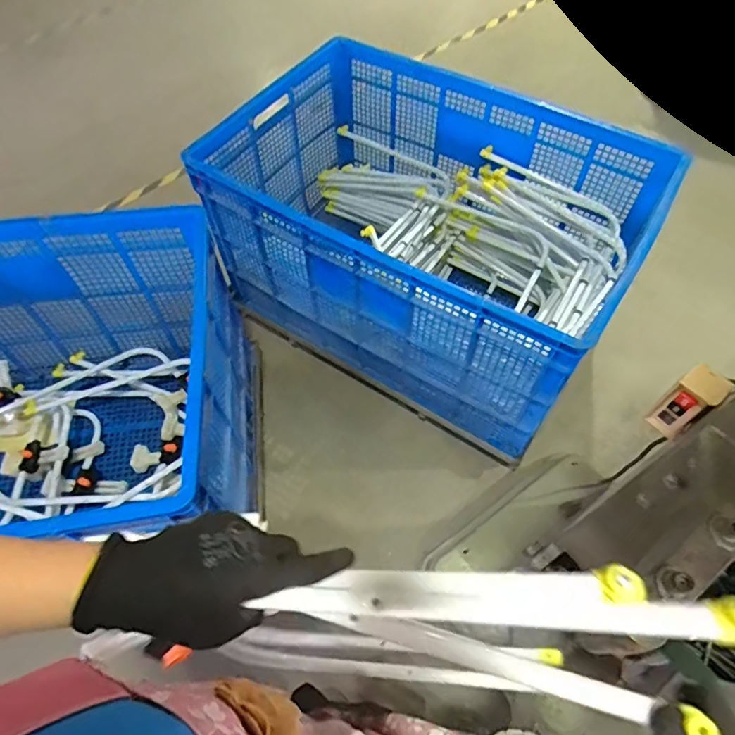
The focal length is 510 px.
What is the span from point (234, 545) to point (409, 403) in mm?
1188

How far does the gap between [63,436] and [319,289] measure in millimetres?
773

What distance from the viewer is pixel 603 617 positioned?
0.328m

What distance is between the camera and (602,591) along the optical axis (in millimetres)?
338

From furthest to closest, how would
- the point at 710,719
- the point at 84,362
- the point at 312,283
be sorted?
the point at 84,362 > the point at 312,283 > the point at 710,719

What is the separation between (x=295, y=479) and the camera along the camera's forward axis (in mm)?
1497

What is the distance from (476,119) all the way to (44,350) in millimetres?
1405

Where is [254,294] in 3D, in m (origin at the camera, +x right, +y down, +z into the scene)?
(-0.351, -0.226, 1.591)

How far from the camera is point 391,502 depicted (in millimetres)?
1492

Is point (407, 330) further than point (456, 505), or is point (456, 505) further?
point (456, 505)

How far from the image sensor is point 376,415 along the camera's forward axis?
154.1 cm

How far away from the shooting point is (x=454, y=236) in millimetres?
1610

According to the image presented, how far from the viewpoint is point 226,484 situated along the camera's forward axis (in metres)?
1.014

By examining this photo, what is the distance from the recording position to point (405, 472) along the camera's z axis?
1515mm

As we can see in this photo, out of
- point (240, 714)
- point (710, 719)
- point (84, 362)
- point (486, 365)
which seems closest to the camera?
point (240, 714)

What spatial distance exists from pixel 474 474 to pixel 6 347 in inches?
54.39

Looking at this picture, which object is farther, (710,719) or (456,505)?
(456,505)

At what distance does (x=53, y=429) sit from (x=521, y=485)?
4.226 ft

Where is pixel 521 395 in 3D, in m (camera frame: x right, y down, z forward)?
(0.359, 0.065, 1.194)

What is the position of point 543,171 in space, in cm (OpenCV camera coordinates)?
(49.0, -54.7, 142.8)

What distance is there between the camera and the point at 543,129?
1.355 metres

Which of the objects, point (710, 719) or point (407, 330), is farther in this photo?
point (407, 330)

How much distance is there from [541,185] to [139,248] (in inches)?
41.99
